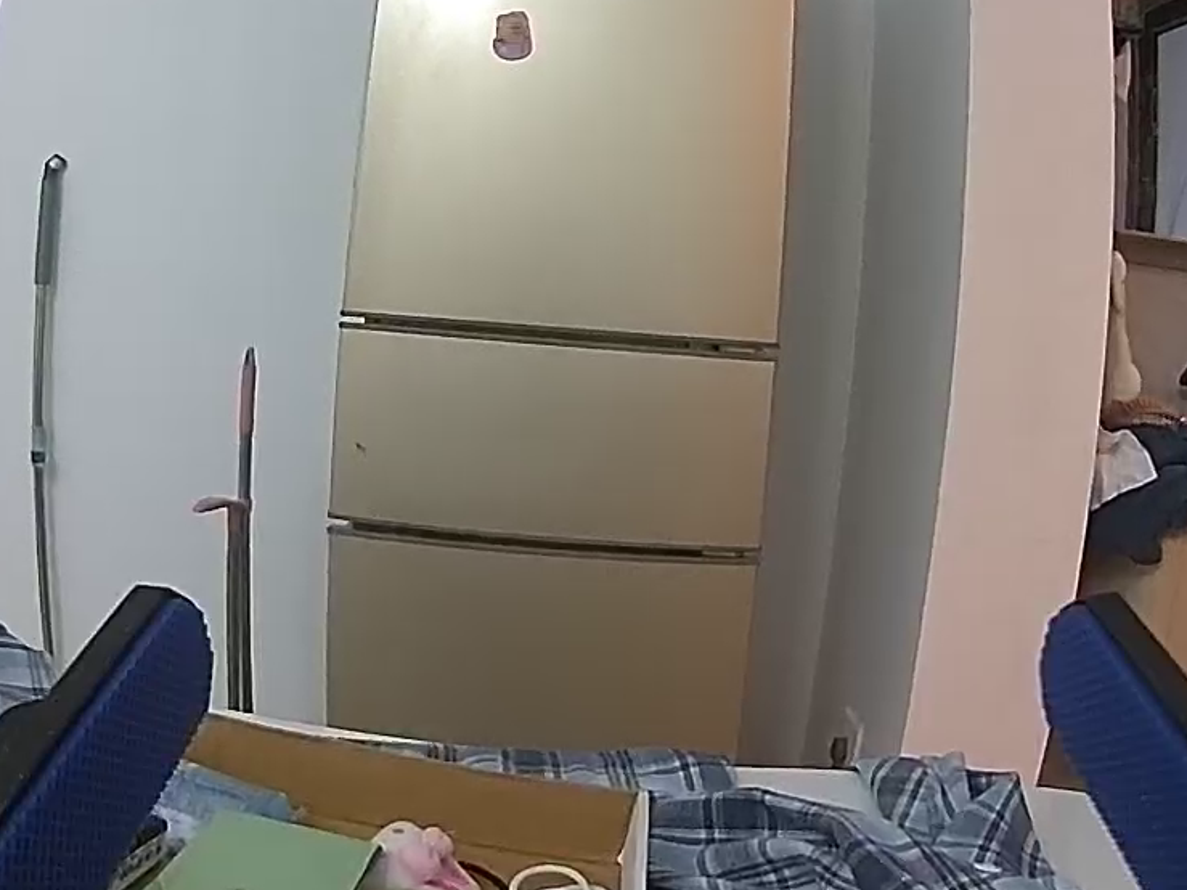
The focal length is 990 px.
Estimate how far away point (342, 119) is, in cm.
166.5
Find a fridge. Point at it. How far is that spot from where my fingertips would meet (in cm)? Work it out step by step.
Where the fingertips would meet: pixel (627, 582), depth ≈ 12.9 cm
Fridge: pixel (564, 248), depth ≈ 116.3 cm
Ahead = object depth − fingertip depth = 116.3 − 12.9 = 103.4 cm
Right of the fingertips ≈ -6.5 cm
Down from the fingertips ≈ -11.0 cm
Total distance = √(ahead² + right² + down²) = √(103.4² + (-6.5)² + (-11.0)²) = 104.2 cm
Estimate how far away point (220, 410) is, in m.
1.639
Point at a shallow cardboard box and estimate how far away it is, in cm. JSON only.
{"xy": [511, 821], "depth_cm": 39.6}
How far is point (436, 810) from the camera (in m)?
0.398
